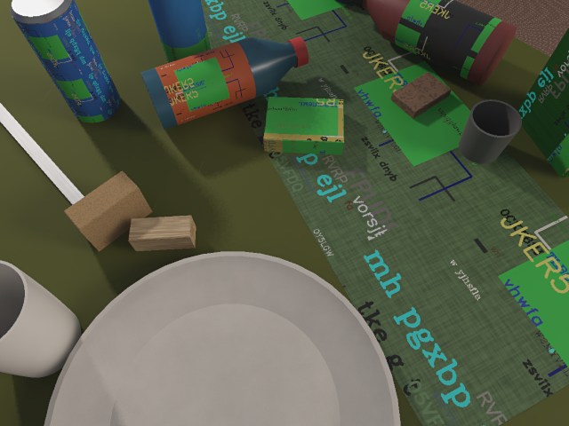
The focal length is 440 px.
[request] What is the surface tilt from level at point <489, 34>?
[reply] 23°
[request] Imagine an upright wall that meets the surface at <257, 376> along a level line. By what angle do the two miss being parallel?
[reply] 90°
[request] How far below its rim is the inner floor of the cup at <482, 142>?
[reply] 0.039 meters
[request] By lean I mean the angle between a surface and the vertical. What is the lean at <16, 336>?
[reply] 0°
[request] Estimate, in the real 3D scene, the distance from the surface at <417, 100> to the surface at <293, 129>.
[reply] 0.141 meters
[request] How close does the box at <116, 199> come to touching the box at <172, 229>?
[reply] 0.007 meters
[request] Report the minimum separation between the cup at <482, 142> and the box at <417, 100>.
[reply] 0.047 meters
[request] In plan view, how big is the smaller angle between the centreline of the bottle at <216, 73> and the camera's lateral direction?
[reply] 25°
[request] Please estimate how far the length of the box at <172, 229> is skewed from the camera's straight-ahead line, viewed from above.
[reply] 89°
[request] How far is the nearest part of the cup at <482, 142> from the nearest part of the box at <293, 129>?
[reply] 0.119 meters
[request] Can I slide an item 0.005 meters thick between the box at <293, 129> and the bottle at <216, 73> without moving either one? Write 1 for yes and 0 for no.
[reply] 1
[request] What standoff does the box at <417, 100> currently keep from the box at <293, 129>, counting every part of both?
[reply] 0.057 meters
